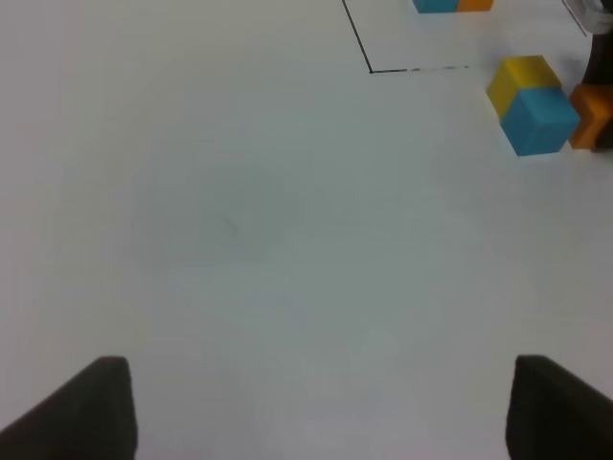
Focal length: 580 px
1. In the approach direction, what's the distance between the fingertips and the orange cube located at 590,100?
375 millimeters
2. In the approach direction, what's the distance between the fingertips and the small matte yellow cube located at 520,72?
400 millimeters
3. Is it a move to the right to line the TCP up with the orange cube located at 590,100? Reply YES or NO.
YES
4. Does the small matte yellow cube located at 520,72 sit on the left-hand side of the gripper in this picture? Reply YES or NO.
NO
